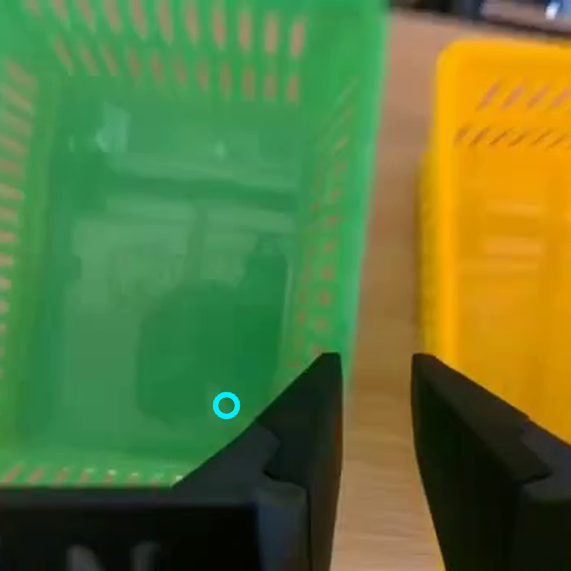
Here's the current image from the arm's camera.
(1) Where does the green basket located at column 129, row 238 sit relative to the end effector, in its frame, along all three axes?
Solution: Looks like 8.2 centimeters to the left, 0.8 centimeters up and 7.5 centimeters forward.
